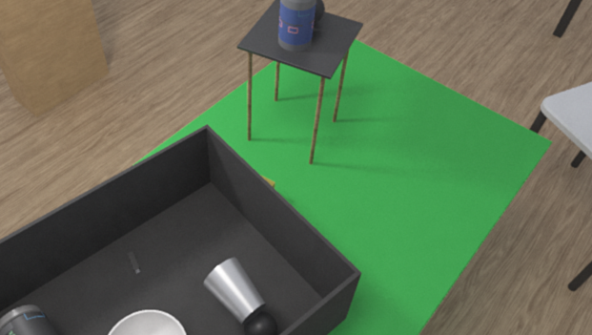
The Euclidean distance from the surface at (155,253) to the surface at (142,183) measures 141 millimetres.
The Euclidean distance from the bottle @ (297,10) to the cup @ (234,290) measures 483 millimetres.
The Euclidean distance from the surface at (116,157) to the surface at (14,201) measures 371 millimetres.
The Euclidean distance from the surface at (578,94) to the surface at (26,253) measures 1533 millimetres.
